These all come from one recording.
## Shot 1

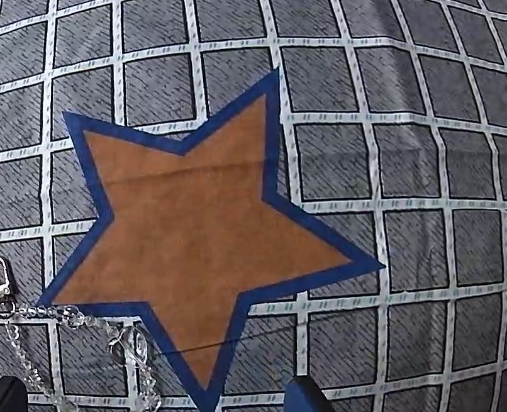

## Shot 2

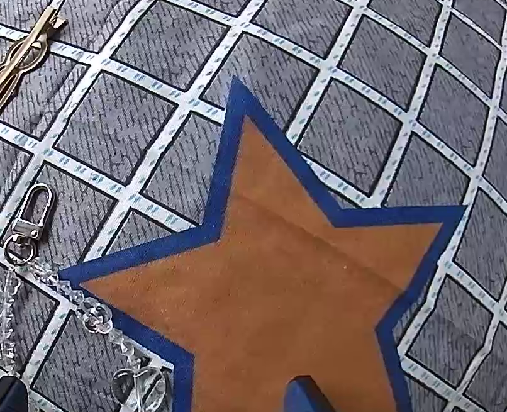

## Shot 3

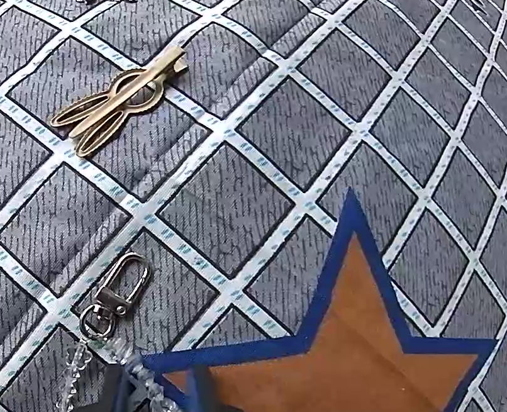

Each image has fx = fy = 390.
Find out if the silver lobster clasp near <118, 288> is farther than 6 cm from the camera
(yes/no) Yes
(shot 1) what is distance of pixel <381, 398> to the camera The camera's distance to pixel <381, 398> comes out to 16 cm.
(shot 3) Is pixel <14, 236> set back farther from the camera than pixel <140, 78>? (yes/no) No
